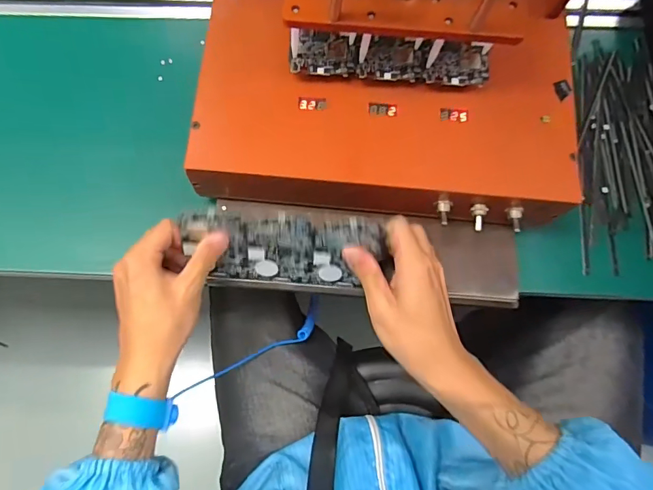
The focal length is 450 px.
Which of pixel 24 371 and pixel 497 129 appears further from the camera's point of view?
pixel 24 371

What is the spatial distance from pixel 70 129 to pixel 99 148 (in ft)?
0.197

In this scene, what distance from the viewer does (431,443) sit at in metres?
0.436

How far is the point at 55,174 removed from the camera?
79.2 cm

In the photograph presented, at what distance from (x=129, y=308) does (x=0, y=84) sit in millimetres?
628

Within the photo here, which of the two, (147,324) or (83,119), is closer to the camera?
(147,324)

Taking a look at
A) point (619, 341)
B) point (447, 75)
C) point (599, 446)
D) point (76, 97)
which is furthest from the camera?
point (76, 97)

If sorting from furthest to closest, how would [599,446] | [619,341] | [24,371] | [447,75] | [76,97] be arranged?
1. [24,371]
2. [76,97]
3. [619,341]
4. [447,75]
5. [599,446]

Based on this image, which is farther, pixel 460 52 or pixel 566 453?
pixel 460 52

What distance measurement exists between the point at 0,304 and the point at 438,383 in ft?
3.551

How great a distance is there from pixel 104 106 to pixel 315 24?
684 millimetres

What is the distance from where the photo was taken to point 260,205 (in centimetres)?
43.1

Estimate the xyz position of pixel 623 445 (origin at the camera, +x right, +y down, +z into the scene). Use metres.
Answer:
(0.191, 0.131, 0.315)

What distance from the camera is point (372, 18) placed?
34.1 cm

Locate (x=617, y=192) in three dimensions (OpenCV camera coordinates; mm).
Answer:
(280, -51, 471)

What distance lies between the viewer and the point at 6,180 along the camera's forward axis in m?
0.719

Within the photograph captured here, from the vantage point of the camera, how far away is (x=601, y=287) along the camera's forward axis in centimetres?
44.4

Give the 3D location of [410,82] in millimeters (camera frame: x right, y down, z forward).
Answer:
(69, -136, 390)

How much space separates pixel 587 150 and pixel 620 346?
0.759ft

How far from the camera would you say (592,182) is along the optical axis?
1.557 ft

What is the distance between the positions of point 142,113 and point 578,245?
81.1 cm

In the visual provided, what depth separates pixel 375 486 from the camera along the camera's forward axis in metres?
0.391

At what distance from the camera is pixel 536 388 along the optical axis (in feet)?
1.769
